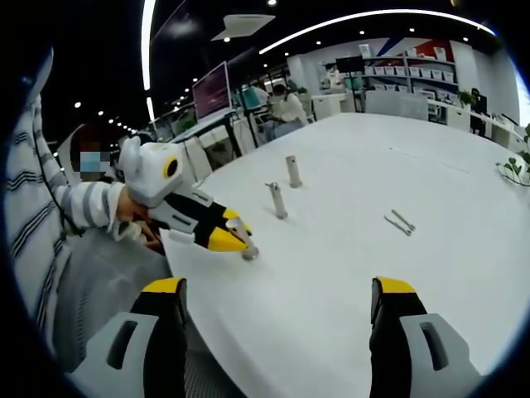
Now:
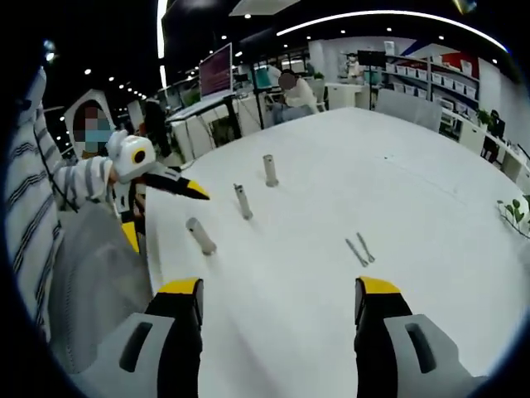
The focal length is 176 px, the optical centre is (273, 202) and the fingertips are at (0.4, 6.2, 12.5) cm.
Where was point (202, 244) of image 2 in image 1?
[243, 249]
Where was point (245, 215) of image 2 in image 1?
[279, 216]
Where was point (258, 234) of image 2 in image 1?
[297, 230]
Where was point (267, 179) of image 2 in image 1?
[290, 181]
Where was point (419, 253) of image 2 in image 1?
[447, 216]
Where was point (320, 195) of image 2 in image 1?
[346, 187]
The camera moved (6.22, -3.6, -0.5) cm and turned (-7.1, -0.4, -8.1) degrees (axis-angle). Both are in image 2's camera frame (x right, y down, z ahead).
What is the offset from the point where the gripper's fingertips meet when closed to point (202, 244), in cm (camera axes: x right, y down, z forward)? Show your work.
Same point in image 1: (243, 249)
Lens distortion: too large to triangulate
Depth by eye ≈ 23.7 cm
Right of the camera ≈ -10.4 cm
Down from the camera ≈ 6.0 cm
From the fingertips = (right, down, depth) − fingertips = (-10.4, 6.0, 23.7) − (0.4, 6.2, 12.5) = (-10.8, -0.2, 11.2) cm
Would the fingertips close on that exact spot? no
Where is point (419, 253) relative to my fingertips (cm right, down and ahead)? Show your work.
Same point in image 1: (447, 216)
Lens distortion: large, but it has little effect on this depth
Corrected for the turn = (447, 216) rotated by (7.1, 0.4, 8.1) degrees = (445, 219)
Shift in y = 219 − 253 = -34 px
Pixels from centre = 219 − 202 = 17 px
Depth = (focal length × move down − pixels from centre × move ahead) / shift = (176 × (-3.6) − 17 × (-0.5)) / (-34) = (-633.6 − (-8.5)) / (-34) = -625.1 / (-34) = 18.4 cm
Right of the camera ≈ 21.4 cm
Down from the camera ≈ 7.4 cm
From the fingertips = (right, down, depth) − fingertips = (21.4, 7.4, 18.4) − (0.4, 6.2, 12.5) = (21.0, 1.2, 5.9) cm
Would the fingertips close on that exact spot? no
